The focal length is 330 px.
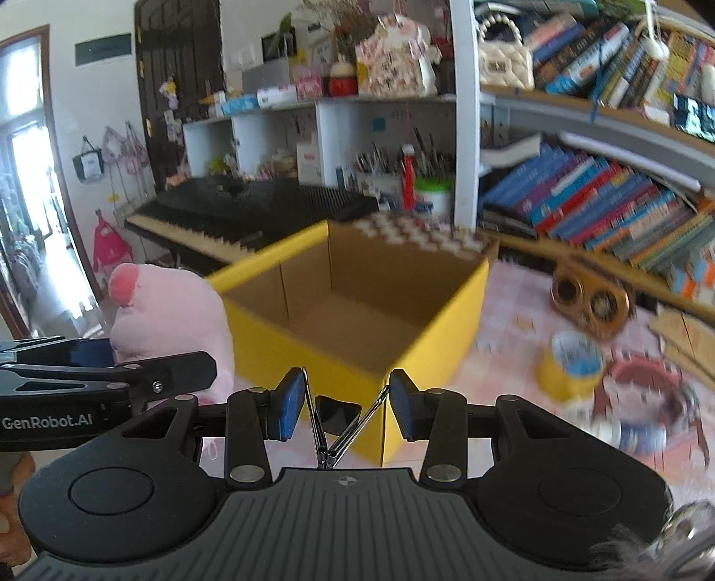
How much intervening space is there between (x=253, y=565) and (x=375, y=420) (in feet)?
0.69

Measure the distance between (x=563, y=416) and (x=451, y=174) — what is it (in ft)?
2.21

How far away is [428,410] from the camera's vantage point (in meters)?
0.09

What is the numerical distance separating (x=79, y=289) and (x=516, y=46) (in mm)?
3054

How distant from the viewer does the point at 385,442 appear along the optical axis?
248 millimetres

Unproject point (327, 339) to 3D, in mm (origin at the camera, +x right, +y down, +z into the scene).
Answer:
(-39, 64, 434)

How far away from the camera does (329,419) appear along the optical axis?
135 mm

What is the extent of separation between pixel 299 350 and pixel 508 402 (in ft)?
0.62

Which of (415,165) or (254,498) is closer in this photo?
(254,498)

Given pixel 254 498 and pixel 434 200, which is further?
pixel 434 200

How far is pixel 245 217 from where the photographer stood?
773mm

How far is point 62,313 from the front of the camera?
1.88 metres

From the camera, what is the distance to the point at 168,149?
1.81 meters

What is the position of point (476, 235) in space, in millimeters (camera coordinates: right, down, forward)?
(224, -104, 598)

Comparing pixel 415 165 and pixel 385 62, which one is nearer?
pixel 385 62

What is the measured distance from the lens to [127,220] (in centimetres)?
101.1

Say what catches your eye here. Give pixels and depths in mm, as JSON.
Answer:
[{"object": "yellow box", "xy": [358, 313], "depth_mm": 477}, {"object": "black binder clip", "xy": [338, 414], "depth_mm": 137}, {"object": "pink-checked table", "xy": [506, 304], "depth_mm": 484}, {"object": "yellow tape roll", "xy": [570, 369], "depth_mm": 318}]

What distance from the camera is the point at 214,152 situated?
1.31 meters
